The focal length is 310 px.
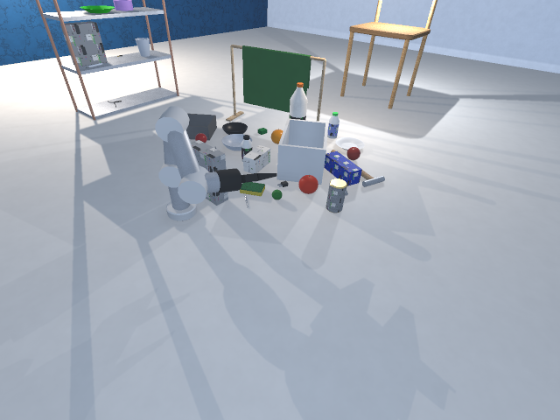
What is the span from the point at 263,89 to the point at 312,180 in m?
0.774

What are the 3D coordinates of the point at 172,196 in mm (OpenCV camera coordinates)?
(-383, -48, 1126)

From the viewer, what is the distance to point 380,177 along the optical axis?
1418 millimetres

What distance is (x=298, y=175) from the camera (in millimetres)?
1387

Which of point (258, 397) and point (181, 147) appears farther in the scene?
point (181, 147)

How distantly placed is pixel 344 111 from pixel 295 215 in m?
1.208

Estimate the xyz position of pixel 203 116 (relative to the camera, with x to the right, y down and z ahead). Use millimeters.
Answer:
(-438, -533, 1802)

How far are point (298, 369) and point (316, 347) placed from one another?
73mm

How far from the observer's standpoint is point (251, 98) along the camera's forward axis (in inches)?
72.41

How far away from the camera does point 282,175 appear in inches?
55.09

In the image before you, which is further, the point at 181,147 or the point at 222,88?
the point at 222,88

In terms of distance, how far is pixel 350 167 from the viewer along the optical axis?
4.547 ft

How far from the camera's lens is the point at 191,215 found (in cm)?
117.0

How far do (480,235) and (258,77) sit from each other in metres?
1.335

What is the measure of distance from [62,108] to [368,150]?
190.3 cm

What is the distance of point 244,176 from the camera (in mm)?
1000

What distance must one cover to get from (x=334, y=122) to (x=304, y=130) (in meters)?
0.258

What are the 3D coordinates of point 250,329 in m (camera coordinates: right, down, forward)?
(-0.077, 0.314, 0.829)

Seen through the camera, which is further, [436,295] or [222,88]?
[222,88]

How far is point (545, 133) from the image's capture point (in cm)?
196.6

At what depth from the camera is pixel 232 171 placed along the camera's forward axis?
101.0cm

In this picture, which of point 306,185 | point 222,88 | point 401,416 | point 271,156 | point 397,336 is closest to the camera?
point 401,416

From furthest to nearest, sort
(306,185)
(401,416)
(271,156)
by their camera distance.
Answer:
(271,156) > (306,185) > (401,416)
